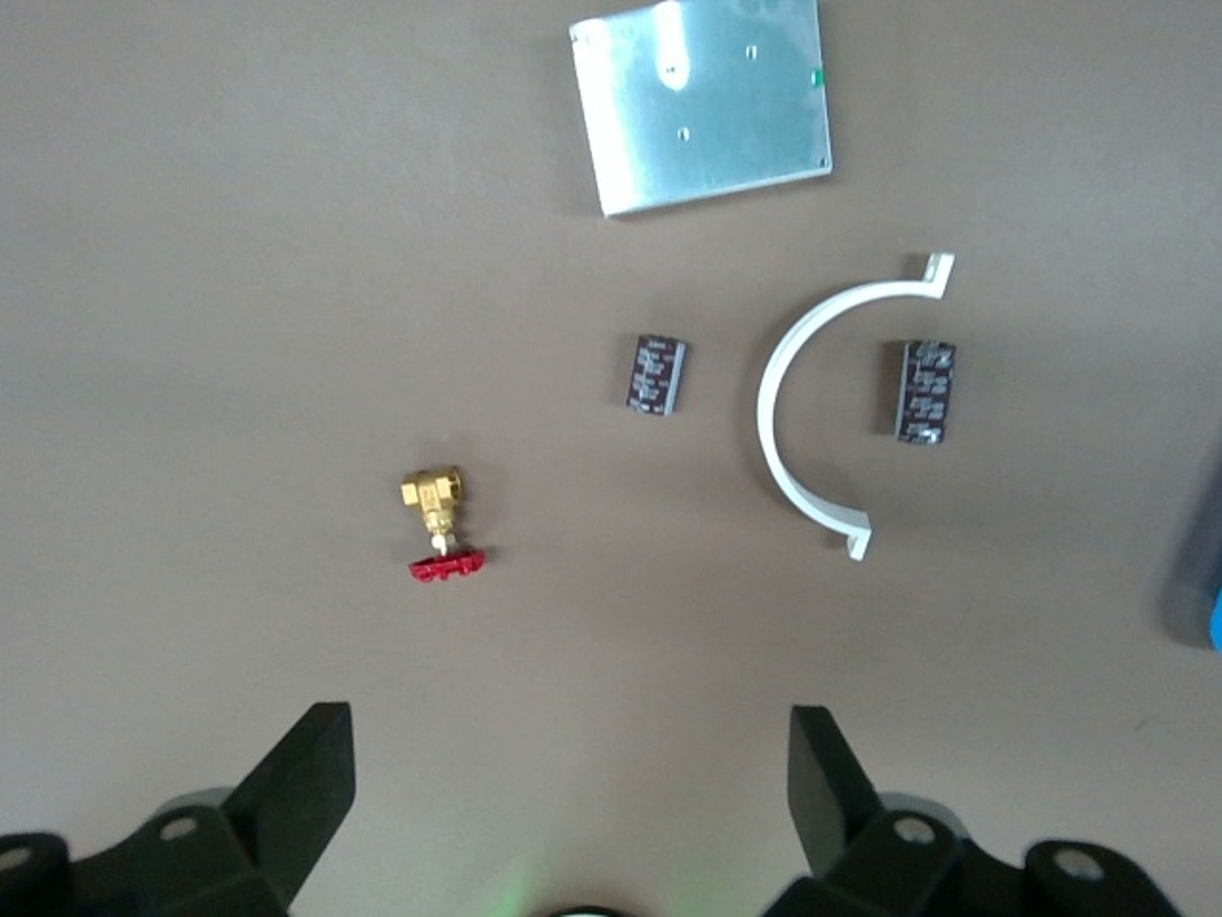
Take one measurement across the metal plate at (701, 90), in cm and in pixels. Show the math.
Actual span ≈ 12.9 cm
Edge pixels: (585, 118), (821, 74)
Apparent span = sqrt((821 - 585)^2 + (118 - 74)^2) = 240 px
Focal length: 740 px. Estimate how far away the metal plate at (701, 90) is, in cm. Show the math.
Distance = focal length * actual span / apparent span = 740 * 12.9 / 240 = 39.8 cm
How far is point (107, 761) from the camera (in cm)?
61.3
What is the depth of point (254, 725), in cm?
59.4
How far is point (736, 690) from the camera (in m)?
0.558
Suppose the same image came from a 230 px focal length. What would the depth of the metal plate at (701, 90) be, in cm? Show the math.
Distance = focal length * actual span / apparent span = 230 * 12.9 / 240 = 12.4 cm
